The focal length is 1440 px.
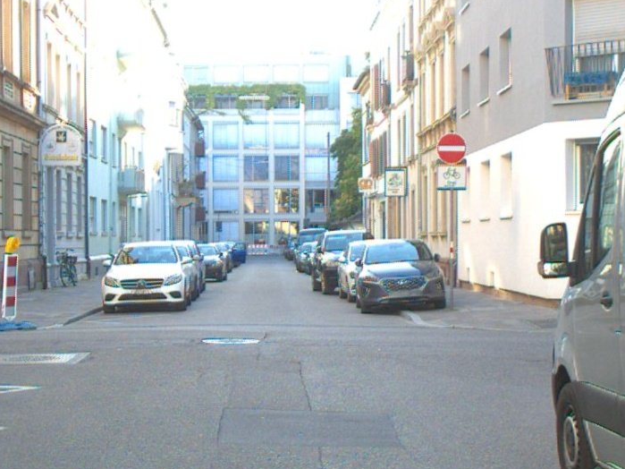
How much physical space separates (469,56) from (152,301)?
12.1 m

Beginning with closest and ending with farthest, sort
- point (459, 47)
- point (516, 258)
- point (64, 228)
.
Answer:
point (516, 258)
point (459, 47)
point (64, 228)

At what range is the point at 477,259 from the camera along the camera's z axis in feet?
122

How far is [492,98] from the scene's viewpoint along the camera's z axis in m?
34.6

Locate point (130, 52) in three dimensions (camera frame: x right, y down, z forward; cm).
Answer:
(-789, -754, 6235)

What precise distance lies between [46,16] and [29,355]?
25.2m

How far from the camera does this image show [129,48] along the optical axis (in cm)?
6232

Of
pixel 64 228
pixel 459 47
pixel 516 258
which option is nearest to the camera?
pixel 516 258

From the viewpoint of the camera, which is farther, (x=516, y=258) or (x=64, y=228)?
(x=64, y=228)

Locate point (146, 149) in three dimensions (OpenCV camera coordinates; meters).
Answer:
(-8.63, -4.17, 74.46)

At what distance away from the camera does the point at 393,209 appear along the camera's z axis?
202 ft

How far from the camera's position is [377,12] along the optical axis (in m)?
64.6

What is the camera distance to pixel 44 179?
40.9 m

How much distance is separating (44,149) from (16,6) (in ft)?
14.3

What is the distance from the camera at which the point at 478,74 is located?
36.4 meters

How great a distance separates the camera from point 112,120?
2325 inches

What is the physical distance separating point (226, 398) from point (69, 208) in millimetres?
35525

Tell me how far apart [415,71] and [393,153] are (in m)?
9.93

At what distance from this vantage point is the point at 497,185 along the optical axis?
33.7 meters

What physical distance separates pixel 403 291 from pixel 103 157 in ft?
93.0

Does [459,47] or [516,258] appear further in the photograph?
[459,47]

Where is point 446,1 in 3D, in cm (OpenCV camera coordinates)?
(398, -664, 4340)

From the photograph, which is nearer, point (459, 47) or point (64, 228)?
point (459, 47)
